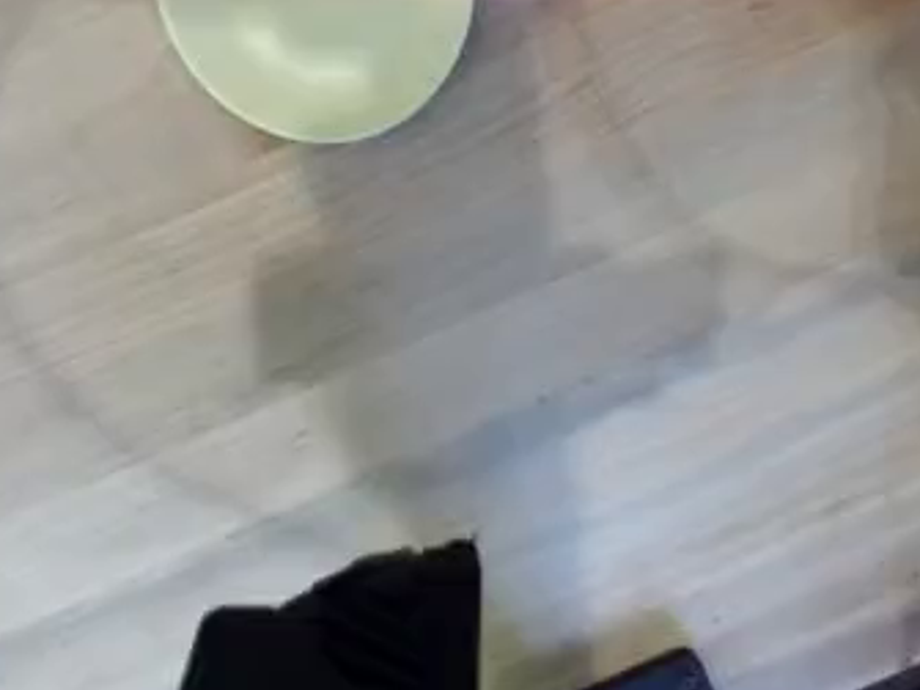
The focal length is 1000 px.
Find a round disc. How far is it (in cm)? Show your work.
Position in the image: (317, 50)
Edge pixels: (185, 67), (454, 67)
Apparent size = 454 - 185 = 269 px
Actual size ≈ 10.0 cm
Depth = focal length · actual size / apparent size = 1000 · 10.0 / 269 = 37.2 cm
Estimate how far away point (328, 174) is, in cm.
39.5
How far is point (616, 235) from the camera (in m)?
0.421
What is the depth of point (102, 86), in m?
0.372
